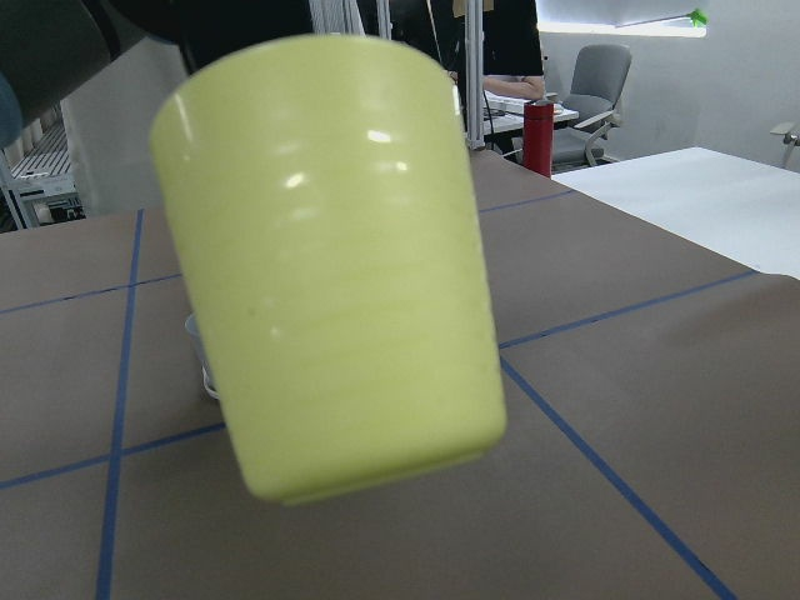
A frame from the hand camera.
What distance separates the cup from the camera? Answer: Roughly 13.0 cm.
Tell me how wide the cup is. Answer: Roughly 7.8 cm.
